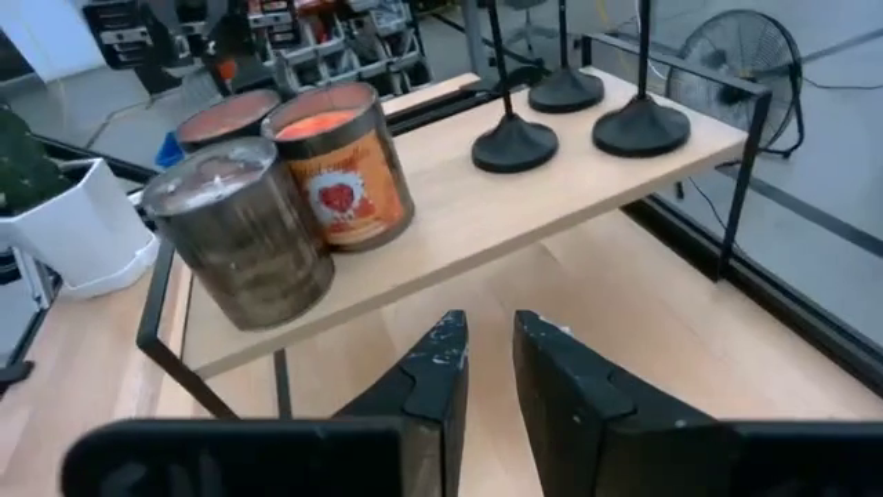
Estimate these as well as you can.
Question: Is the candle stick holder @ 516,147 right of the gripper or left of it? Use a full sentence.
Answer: From the hand's current position, the candle stick holder @ 516,147 is to the right.

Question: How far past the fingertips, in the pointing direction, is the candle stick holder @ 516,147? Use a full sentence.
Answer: The remaining forward travel before the fingers are even with the candle stick holder @ 516,147 is 252 millimetres.

